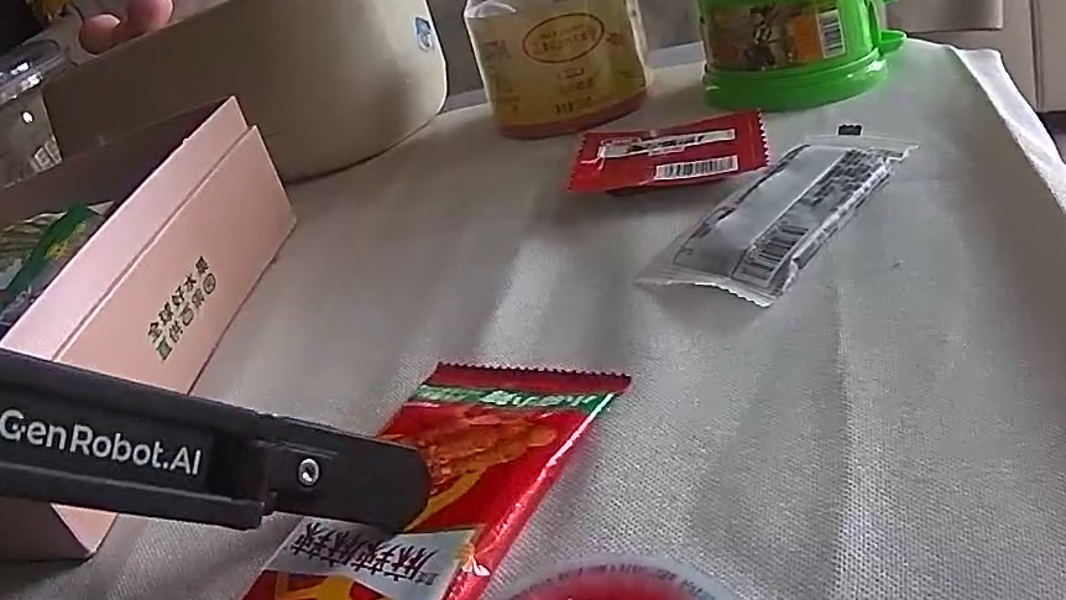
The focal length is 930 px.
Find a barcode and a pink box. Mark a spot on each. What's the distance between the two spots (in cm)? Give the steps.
Barcode: pixel (705, 166), depth ~ 33.3 cm
Pink box: pixel (197, 188), depth ~ 31.2 cm
Gap across the image ~ 19.3 cm
Depth gap = 33.3 - 31.2 = 2.1 cm
Distance = sqrt(gap across the image**2 + depth gap**2) = sqrt(19.3**2 + 2.1**2) = 19.4 cm
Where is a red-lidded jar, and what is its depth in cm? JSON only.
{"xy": [553, 9], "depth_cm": 38.0}
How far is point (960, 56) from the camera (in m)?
0.391
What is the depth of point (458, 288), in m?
0.309
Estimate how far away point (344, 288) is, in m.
0.328
